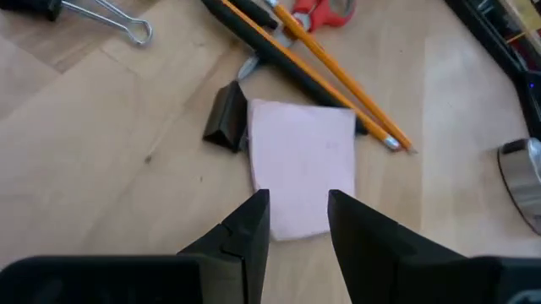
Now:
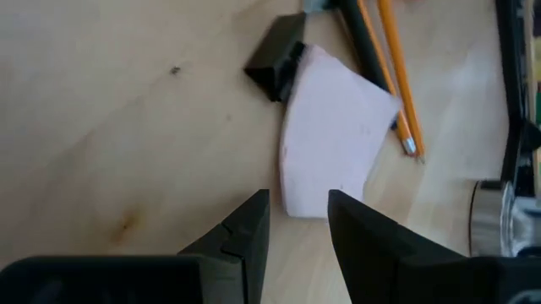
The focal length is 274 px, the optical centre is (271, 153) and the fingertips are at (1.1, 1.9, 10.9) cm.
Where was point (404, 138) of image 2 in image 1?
[382, 138]
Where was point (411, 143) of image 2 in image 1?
[391, 140]
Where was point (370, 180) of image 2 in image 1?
[361, 185]
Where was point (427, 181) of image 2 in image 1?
[428, 168]
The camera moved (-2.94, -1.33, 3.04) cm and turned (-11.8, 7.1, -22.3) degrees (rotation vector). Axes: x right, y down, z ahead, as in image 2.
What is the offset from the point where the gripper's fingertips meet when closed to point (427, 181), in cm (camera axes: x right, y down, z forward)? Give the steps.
Same point in image 1: (428, 168)
Lens distortion: small
Without the rotation = (428, 168) rotated by (11.8, -7.1, 22.3) degrees = (379, 162)
Disparity in x = 379 - 427 = -48 px
Pixels from centre = 379 - 271 = 108 px
Depth = (focal length * move right - pixels from centre * move ahead) / disparity = (274 * (-2.94) - 108 * 3.04) / (-48) = (-805.56 - 328.32) / (-48) = -1133.88 / (-48) = 23.6 cm
Right of the camera = (x - centre x) * depth / focal length = (427 - 271) * 23.6 / 274 = 13.4 cm
Down from the camera = (y - centre y) * depth / focal length = (181 - 153) * 23.6 / 274 = 2.4 cm
Offset = (right, down, depth) - fingertips = (13.4, 2.4, 23.6) - (1.1, 1.9, 10.9) = (12.3, 0.5, 12.7) cm
Between the fingers? no
